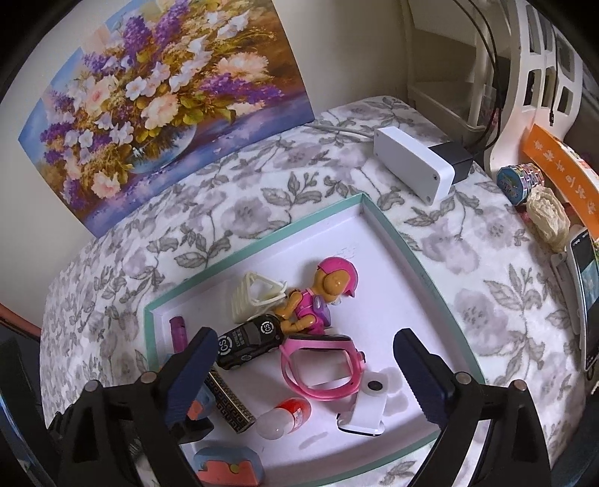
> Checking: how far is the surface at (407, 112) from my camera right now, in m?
about 0.325 metres
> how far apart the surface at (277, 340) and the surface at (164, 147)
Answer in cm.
about 38.3 centimetres
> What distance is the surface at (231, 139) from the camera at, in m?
about 0.353 metres
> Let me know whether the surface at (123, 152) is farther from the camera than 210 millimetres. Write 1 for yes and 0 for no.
1
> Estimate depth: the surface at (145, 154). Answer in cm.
about 31.8 centimetres
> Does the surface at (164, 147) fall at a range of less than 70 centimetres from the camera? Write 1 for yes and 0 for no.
1
